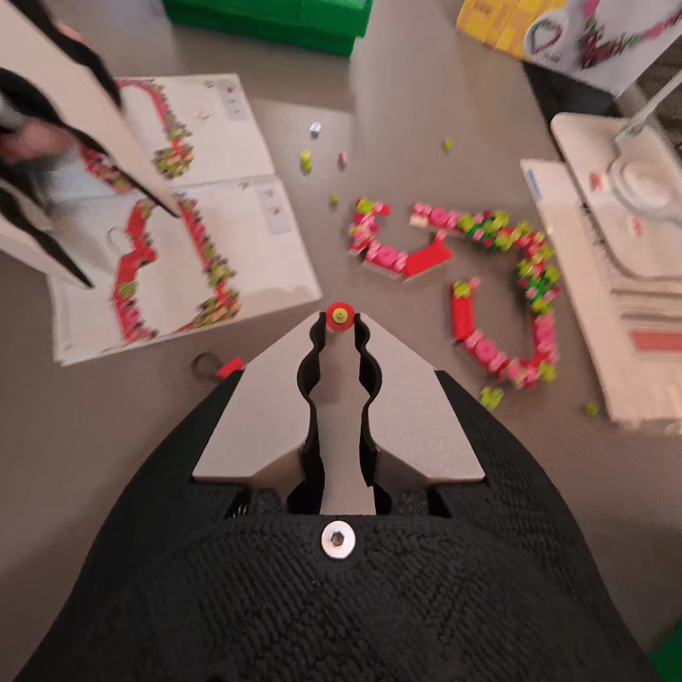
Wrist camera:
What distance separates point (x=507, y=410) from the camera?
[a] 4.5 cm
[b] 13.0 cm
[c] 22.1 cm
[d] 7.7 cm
[c] 22.1 cm
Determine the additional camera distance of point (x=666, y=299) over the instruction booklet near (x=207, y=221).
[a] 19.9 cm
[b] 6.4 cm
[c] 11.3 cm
[b] 6.4 cm
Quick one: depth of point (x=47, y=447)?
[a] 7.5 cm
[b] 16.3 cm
[b] 16.3 cm
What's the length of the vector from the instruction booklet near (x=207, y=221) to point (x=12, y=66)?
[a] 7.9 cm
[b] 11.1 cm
[b] 11.1 cm
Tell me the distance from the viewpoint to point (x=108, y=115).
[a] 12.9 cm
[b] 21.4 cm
[a] 12.9 cm
